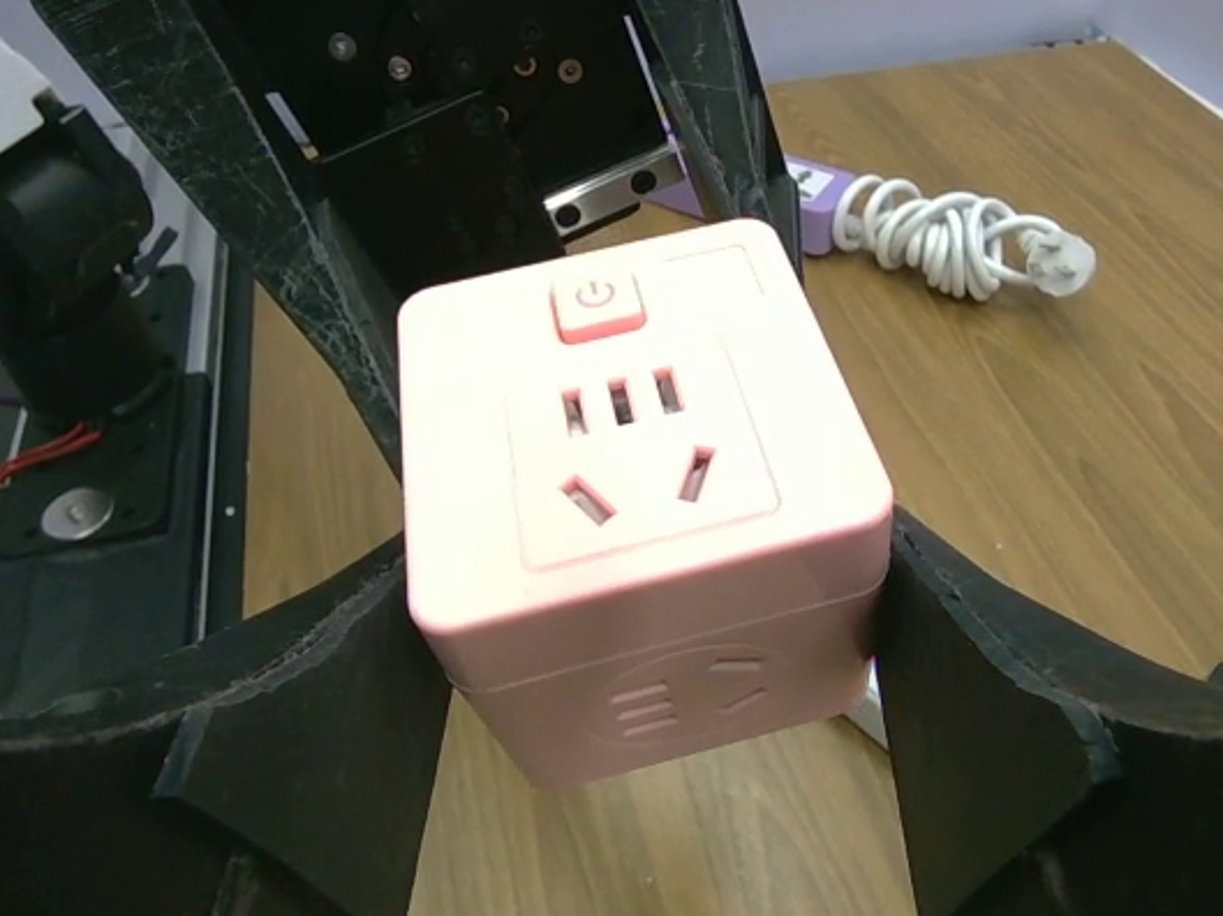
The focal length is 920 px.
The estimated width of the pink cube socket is six centimetres.
